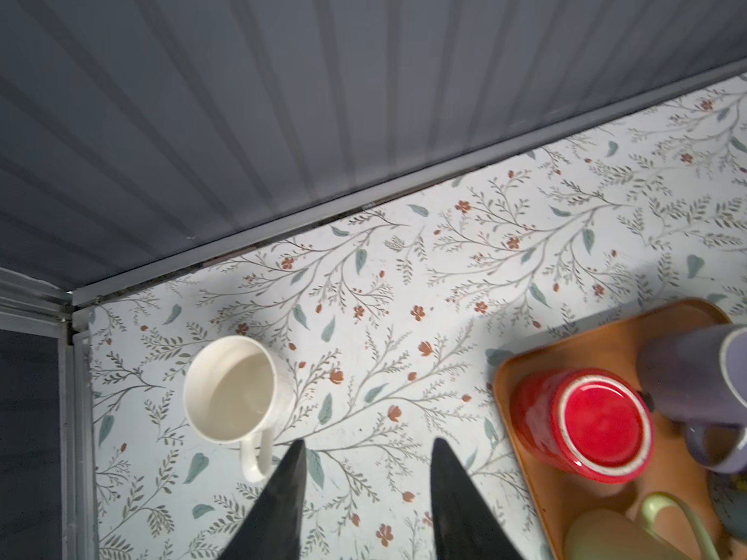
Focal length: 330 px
(1) Would an arrow drawn from the gripper pointing away from the red mug aim to the left or right?
Solution: left
(2) Measuring the gap starting at the gripper and ending at the red mug, which direction would the ruler point, from the camera's view, right or left?
Solution: right
